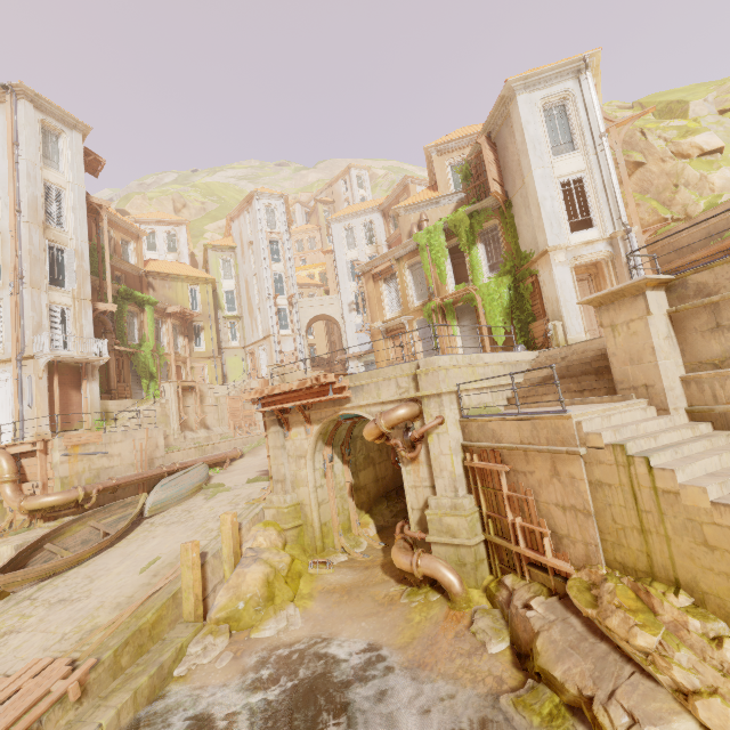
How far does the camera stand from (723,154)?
18.8 m

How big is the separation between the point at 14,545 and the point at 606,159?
26911mm

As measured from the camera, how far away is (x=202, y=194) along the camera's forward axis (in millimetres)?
70875

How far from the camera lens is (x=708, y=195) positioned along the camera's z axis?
1738 centimetres

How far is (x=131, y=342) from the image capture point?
29.2 m

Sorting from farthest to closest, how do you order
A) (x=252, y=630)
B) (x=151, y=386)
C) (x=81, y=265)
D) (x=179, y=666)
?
(x=151, y=386), (x=81, y=265), (x=252, y=630), (x=179, y=666)

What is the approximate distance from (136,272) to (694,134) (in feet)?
133

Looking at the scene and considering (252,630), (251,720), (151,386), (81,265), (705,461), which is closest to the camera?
(705,461)

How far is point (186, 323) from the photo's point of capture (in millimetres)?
35719

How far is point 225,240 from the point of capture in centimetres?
4362

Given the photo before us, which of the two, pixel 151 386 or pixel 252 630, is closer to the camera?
pixel 252 630

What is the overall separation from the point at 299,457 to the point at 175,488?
7.08 metres

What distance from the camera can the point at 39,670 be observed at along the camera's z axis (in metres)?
7.59

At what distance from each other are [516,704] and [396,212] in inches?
1071

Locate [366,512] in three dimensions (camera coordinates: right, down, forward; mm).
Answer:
(75, 6475, 16000)

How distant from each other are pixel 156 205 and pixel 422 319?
180 ft

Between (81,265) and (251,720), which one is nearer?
(251,720)

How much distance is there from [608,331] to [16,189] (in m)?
29.4

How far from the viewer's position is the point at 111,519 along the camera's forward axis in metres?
14.7

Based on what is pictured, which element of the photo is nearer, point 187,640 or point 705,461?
point 705,461

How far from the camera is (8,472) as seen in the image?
14102 millimetres

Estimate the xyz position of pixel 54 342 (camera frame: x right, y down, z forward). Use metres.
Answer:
(-16.66, -1.19, 19.56)

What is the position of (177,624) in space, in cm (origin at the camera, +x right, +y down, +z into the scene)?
(-501, 693, 974)
